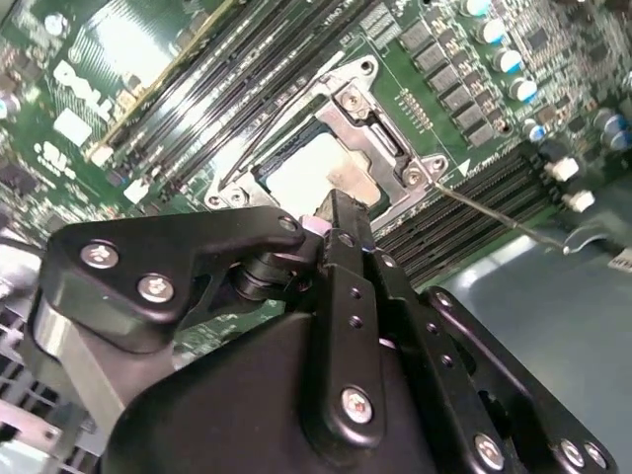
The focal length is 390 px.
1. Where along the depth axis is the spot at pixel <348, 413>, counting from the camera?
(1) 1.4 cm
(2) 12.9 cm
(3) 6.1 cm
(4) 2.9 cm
3
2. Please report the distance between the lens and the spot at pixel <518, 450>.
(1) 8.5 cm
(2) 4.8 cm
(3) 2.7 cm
1
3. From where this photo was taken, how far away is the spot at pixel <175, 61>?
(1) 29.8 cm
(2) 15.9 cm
2
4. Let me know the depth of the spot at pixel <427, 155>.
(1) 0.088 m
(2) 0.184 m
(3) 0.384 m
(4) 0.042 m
2
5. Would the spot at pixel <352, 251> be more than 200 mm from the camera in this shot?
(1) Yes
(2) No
2
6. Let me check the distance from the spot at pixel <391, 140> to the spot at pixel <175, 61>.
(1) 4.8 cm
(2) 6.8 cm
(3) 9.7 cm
3
